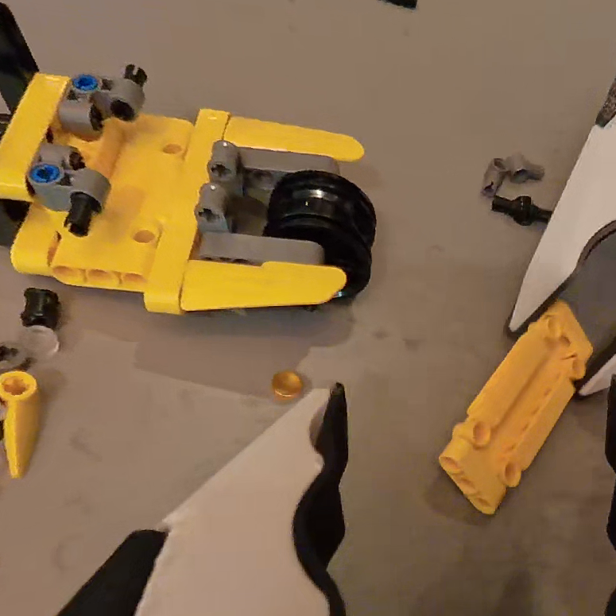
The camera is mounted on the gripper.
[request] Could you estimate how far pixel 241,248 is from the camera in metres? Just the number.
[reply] 0.18
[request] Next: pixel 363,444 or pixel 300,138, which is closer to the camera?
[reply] pixel 363,444
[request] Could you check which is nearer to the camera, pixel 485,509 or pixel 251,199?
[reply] pixel 485,509
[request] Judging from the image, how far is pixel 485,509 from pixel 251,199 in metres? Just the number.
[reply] 0.12
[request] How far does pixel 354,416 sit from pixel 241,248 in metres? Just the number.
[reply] 0.05
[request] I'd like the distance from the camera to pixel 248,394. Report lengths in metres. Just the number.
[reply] 0.18
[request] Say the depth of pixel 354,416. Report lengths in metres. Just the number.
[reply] 0.18
